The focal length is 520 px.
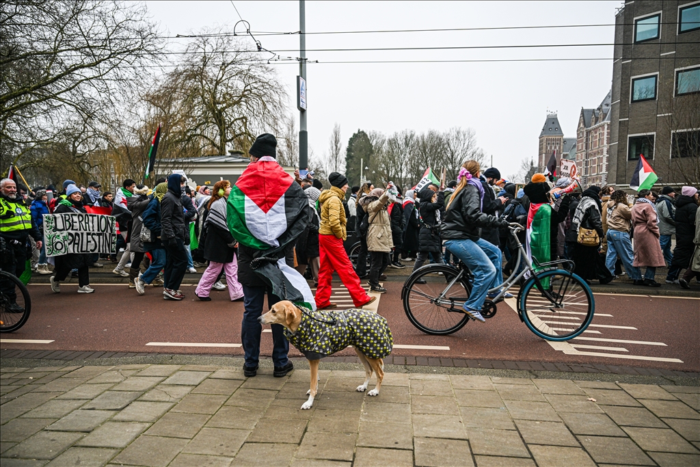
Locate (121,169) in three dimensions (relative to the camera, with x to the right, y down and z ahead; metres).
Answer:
(-13.23, -3.68, 29.80)

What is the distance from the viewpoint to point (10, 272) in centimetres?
757

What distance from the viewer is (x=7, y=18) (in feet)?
23.2

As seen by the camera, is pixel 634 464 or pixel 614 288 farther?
pixel 614 288

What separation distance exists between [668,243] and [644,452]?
35.9 ft

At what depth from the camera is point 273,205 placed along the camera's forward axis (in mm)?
4590

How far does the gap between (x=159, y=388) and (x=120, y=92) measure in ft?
46.0

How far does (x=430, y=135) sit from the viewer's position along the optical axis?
64438 mm

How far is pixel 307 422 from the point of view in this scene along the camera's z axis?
3.79 metres

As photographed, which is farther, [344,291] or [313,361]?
[344,291]

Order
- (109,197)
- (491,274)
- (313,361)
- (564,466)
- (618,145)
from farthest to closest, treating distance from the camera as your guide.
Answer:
(618,145) > (109,197) > (491,274) > (313,361) > (564,466)

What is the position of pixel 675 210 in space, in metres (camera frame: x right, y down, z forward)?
(6.89, -0.49, 10.89)

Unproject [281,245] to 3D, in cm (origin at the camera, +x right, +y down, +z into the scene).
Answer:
(-60, 10, 457)

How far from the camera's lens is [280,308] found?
3.88 metres

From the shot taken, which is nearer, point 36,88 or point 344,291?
point 344,291

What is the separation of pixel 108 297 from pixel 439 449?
24.7ft

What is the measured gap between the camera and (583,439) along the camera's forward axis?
3541mm

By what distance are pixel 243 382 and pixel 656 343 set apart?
16.0ft

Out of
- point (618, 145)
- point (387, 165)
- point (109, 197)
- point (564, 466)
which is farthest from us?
point (387, 165)

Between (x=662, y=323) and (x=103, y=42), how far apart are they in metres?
15.9

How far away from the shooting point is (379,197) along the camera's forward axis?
31.5 ft

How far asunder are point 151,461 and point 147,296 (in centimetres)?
645

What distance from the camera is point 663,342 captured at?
20.4ft
